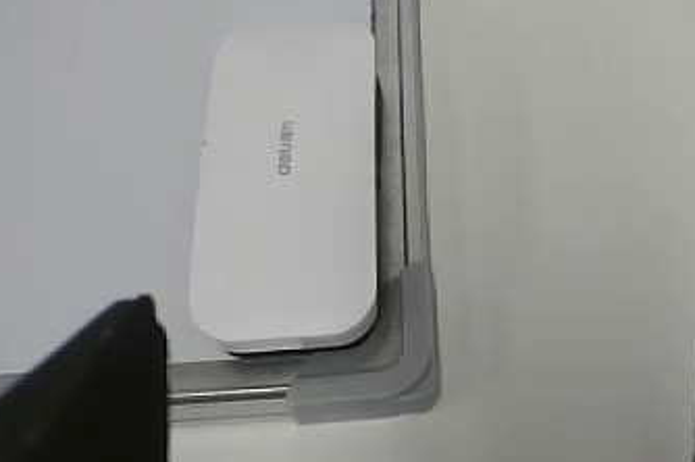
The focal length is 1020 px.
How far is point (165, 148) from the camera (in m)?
0.40
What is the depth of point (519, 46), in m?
0.42
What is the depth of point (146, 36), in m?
0.43
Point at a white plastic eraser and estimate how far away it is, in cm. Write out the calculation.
Pixel: (288, 194)
Edges: (200, 189), (375, 189)
Size in the image = 375 − 200 = 175 px
Real size ≈ 6.1 cm
Depth = focal length × real size ÷ size in the image = 1020 × 6.1 ÷ 175 = 35.6 cm
